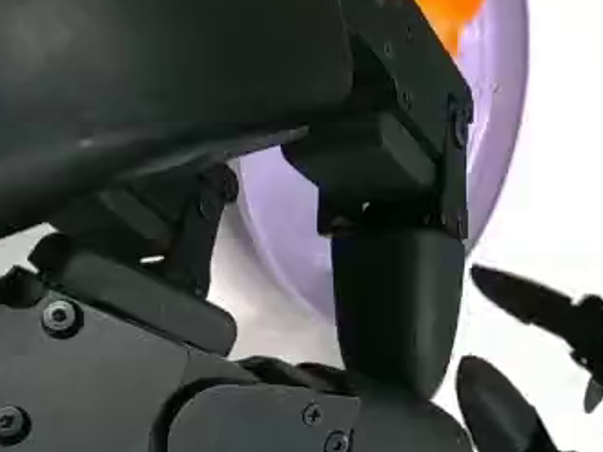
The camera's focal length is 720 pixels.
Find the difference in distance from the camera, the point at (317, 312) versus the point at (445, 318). about 5.9 in
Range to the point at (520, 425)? about 10.2 in
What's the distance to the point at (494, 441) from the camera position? about 10.0 in
